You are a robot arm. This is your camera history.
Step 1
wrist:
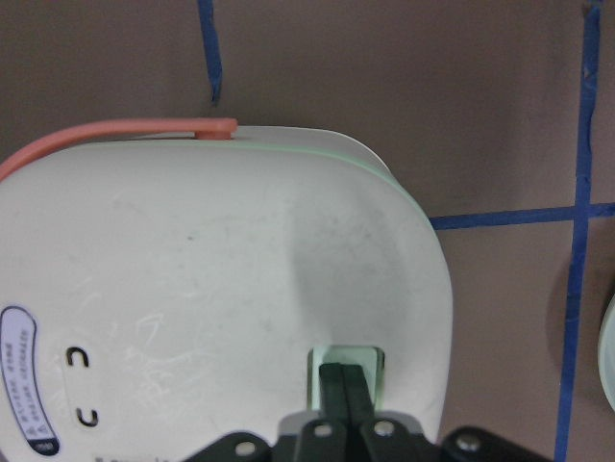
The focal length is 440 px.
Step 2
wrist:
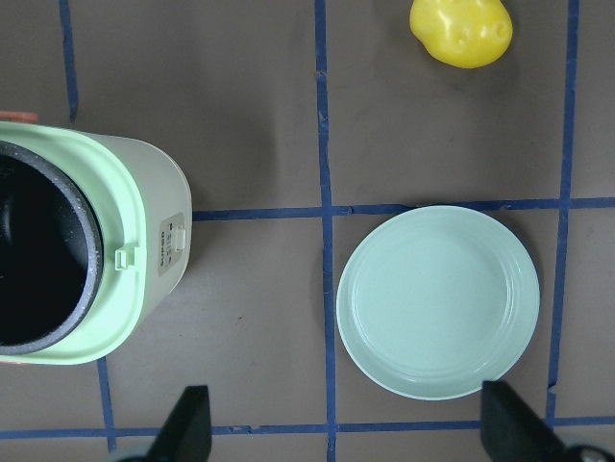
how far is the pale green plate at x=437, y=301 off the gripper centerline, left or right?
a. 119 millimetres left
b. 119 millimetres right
b
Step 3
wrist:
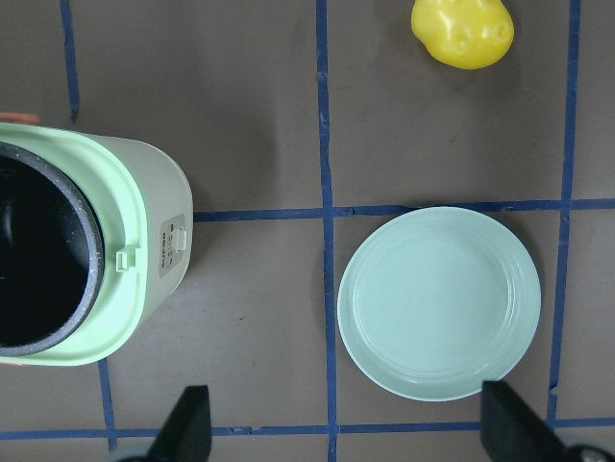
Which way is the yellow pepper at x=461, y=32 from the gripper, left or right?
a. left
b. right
b
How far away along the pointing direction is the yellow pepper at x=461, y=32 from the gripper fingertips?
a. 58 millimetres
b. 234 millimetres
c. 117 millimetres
b
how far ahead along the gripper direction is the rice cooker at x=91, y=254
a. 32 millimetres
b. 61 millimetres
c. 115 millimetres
c
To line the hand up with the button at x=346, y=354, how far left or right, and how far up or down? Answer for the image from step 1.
0 millimetres right, 19 millimetres up.
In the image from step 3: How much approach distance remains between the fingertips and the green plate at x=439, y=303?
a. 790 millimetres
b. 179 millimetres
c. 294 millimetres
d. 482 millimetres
c
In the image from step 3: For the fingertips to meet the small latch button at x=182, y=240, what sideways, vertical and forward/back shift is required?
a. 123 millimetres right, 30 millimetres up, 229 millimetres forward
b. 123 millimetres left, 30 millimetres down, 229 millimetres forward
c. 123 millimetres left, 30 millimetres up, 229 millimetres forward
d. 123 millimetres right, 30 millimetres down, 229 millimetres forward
c
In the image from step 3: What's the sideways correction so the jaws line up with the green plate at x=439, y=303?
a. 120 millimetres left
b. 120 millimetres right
b
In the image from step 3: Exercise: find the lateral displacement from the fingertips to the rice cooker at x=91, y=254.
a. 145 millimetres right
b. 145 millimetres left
b
